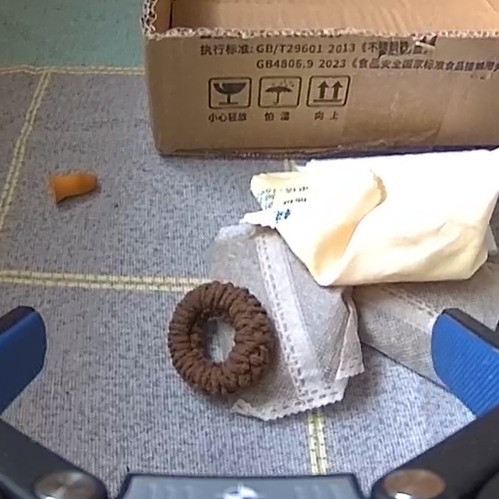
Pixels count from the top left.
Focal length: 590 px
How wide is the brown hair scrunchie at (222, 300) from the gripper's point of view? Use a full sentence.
Width-wise, the brown hair scrunchie at (222, 300) comes in at 42 mm.
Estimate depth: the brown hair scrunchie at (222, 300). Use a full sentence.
The brown hair scrunchie at (222, 300) appears at a camera distance of 227 mm.
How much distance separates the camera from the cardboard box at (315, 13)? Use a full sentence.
The distance between the lens and the cardboard box at (315, 13) is 381 mm.
